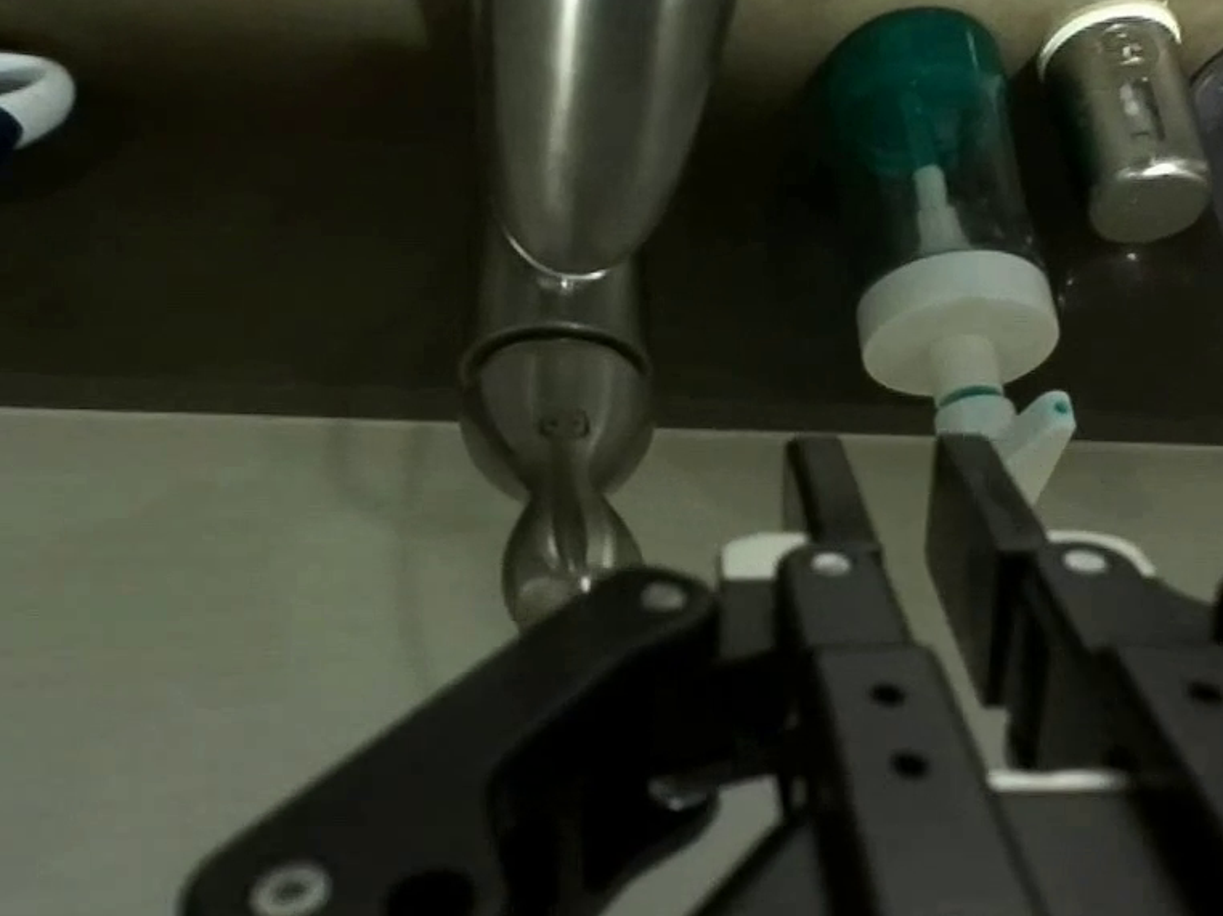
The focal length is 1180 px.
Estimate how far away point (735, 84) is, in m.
0.416
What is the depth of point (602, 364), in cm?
29.2
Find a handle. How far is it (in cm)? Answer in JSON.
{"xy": [567, 498], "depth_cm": 26.8}
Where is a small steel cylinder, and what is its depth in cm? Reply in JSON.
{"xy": [1130, 130], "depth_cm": 36.7}
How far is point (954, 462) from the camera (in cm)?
16.0
